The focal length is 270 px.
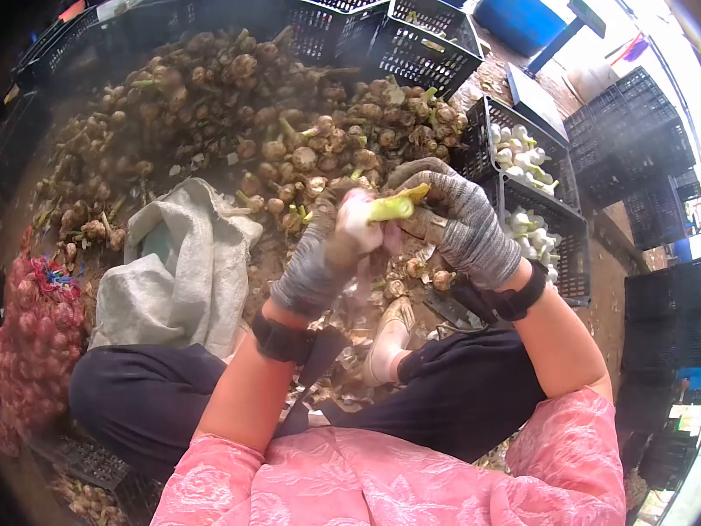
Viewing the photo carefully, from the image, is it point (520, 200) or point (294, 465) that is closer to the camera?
point (294, 465)

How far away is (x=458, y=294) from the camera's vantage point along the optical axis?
27.6 cm

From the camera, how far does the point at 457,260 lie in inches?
7.97

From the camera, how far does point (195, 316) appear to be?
466mm

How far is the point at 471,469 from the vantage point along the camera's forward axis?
0.193m

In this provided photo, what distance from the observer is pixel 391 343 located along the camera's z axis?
1.842 ft

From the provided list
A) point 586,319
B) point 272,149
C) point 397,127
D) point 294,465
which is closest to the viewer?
point 294,465

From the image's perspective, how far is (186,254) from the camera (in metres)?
0.463

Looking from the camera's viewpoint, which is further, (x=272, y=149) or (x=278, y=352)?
(x=272, y=149)

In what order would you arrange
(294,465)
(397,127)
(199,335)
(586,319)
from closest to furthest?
(294,465)
(199,335)
(397,127)
(586,319)

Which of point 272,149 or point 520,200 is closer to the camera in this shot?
point 272,149

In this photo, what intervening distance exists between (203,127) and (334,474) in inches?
30.43

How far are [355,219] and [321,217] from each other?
0.152 ft

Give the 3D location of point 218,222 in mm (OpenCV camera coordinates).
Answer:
(-318, -100, 590)

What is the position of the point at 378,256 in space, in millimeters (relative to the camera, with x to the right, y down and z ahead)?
(26, -6, 254)

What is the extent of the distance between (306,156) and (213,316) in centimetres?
41.0

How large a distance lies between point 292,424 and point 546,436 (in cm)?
35.7

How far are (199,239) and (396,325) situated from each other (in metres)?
0.467

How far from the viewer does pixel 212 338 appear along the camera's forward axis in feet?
1.539

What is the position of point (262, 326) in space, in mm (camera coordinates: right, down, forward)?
(-86, 61, 250)

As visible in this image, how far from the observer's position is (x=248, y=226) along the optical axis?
563 mm

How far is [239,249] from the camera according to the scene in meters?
0.530

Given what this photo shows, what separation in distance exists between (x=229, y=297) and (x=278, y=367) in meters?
0.295
